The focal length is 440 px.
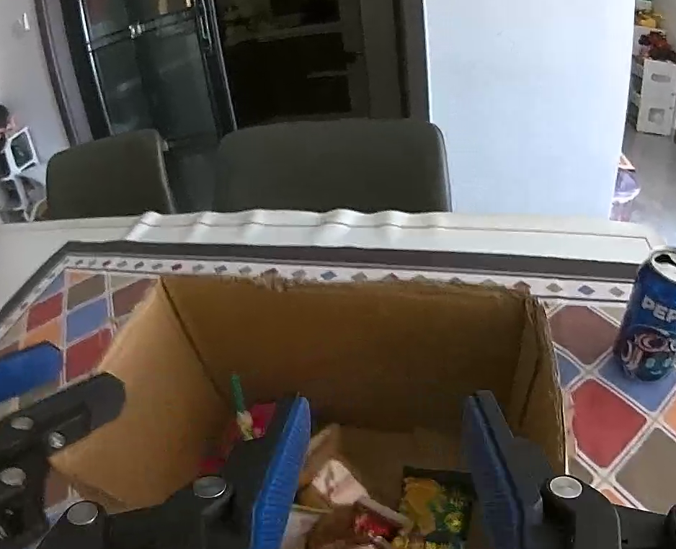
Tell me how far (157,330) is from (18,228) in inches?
34.16

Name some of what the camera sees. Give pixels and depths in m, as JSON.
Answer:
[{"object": "yellow-green packet", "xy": [438, 507], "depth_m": 0.249}, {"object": "blue Pepsi can", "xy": [660, 312], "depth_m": 0.272}, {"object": "brown packet", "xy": [336, 478], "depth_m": 0.261}, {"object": "open cardboard box", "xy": [366, 333], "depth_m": 0.258}]

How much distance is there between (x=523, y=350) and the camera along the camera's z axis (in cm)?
22.7

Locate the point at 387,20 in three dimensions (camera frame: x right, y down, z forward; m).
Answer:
(0.138, -0.811, 1.247)

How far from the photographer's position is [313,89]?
10.451 ft

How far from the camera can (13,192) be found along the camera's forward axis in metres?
1.71

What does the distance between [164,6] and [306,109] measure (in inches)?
79.31

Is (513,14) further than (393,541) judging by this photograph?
Yes

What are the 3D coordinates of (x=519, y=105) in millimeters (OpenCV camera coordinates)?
(512, -493, 1141)

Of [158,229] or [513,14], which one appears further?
[513,14]

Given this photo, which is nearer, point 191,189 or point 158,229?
point 158,229

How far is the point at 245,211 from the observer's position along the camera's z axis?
67.3 cm

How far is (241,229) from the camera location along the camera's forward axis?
2.074ft

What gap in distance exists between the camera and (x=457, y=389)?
0.888 feet

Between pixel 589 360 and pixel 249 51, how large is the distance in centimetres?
342.1

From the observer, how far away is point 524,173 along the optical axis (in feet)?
4.13

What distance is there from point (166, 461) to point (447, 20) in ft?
3.96

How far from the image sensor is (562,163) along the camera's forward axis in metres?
1.20
